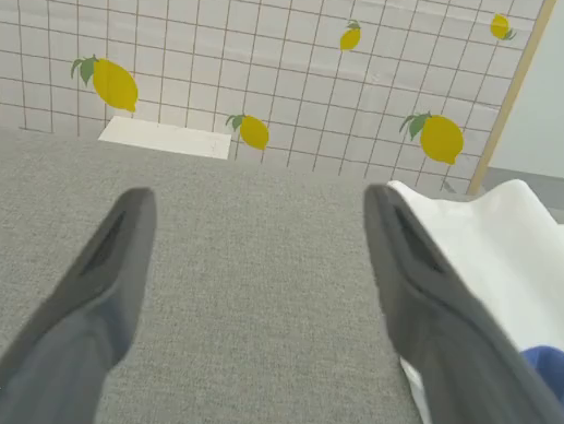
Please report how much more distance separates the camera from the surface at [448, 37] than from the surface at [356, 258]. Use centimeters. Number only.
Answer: 51.6
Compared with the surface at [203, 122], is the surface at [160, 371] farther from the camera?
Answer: no
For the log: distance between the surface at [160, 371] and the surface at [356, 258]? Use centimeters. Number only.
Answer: 15.1
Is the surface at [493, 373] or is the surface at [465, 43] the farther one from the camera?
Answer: surface at [465, 43]
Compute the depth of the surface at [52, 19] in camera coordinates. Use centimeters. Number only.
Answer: 84.4
